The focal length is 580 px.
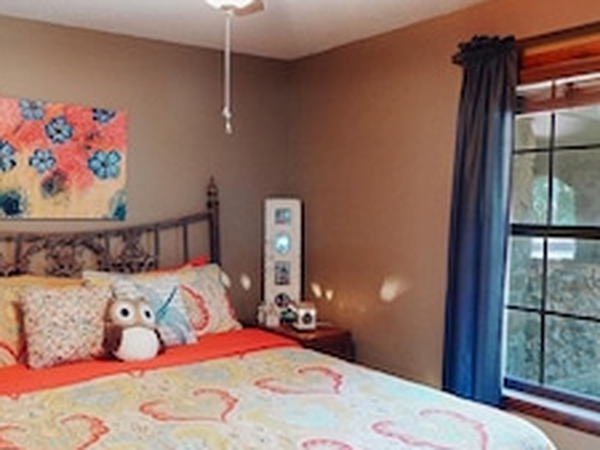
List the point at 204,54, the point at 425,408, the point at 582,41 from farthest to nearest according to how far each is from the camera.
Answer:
the point at 204,54 → the point at 582,41 → the point at 425,408

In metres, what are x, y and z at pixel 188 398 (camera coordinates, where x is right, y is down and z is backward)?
(-0.43, 0.65, -2.12)

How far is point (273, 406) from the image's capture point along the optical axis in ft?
7.02

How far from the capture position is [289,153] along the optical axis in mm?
4236

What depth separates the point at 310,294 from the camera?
13.5ft

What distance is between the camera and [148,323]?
2.60 meters

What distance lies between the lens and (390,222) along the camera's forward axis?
372 centimetres

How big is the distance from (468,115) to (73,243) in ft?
6.90

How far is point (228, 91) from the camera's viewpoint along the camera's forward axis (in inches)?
147

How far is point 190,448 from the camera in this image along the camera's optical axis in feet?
5.56

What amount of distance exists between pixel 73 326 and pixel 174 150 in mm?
1469

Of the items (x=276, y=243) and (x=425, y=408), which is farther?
(x=276, y=243)

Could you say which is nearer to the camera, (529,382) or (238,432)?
(238,432)

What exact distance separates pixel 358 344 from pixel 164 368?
1.68 m

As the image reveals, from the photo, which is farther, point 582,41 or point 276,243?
point 276,243

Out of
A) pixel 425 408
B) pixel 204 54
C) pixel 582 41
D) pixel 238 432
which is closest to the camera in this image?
pixel 238 432

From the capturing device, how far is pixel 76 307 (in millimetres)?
2448

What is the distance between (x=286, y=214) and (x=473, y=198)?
112 cm

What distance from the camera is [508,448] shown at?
2053mm

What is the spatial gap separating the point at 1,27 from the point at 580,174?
2900mm

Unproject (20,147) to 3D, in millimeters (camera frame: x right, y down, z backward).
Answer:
(-1456, -411, -2734)

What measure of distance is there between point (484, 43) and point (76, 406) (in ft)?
8.47

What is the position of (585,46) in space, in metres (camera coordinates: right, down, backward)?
(1.11, -0.78, -3.13)
